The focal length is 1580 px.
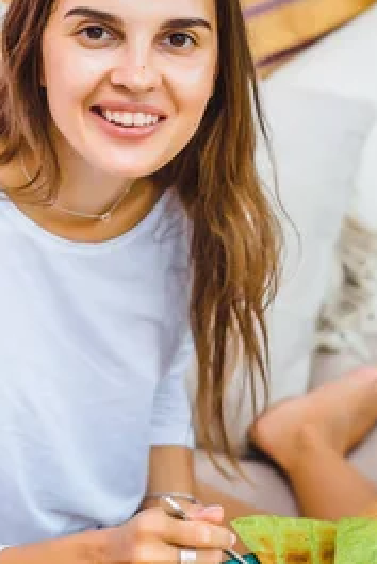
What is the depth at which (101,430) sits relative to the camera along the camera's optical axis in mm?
1640

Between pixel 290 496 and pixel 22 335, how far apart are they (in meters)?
0.50

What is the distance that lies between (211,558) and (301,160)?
1.05 metres

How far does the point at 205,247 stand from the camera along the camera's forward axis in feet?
5.19

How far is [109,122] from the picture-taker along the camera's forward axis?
54.0 inches

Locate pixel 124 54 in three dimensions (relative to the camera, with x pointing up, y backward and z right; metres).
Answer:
(0.20, -1.35, -0.05)

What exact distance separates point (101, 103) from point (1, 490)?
44 cm

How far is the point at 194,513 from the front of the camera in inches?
46.8

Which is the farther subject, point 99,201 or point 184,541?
point 99,201

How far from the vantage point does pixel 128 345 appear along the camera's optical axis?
1622 millimetres

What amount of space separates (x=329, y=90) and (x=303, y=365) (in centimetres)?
51

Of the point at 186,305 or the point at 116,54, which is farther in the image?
the point at 186,305

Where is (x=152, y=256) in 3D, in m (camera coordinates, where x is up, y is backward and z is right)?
(0.03, -1.60, -0.04)

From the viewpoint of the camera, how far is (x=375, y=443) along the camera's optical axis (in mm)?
1973

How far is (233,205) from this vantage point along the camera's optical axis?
155 centimetres

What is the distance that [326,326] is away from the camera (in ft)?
7.27

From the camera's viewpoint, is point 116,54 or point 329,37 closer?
point 116,54

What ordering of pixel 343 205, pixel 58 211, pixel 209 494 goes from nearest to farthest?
1. pixel 58 211
2. pixel 209 494
3. pixel 343 205

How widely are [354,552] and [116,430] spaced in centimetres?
39

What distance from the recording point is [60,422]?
1591 millimetres

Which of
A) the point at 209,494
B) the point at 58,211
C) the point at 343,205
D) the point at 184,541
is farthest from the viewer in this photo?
the point at 343,205

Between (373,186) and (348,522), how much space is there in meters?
1.04

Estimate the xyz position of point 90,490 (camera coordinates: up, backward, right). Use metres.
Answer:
(-0.22, -1.64, -0.10)
